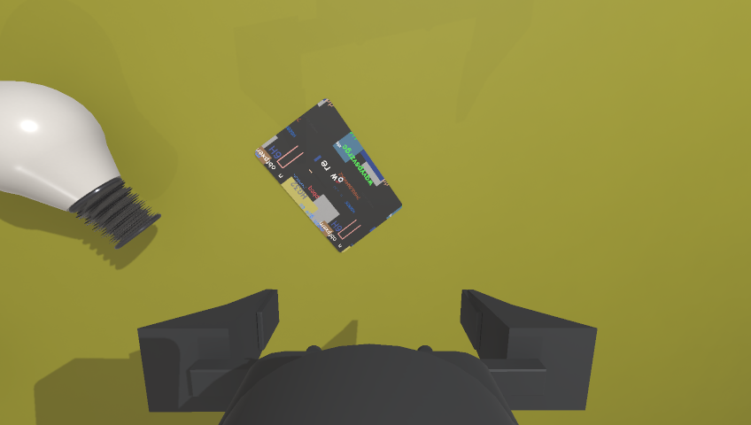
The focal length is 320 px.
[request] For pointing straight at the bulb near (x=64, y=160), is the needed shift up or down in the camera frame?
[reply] up
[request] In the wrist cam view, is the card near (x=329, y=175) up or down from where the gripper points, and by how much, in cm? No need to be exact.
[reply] up by 6
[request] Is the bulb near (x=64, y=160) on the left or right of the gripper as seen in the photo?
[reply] left
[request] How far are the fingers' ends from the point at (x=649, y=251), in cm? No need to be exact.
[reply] 29
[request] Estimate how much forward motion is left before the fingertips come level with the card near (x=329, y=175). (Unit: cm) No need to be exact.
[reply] 6
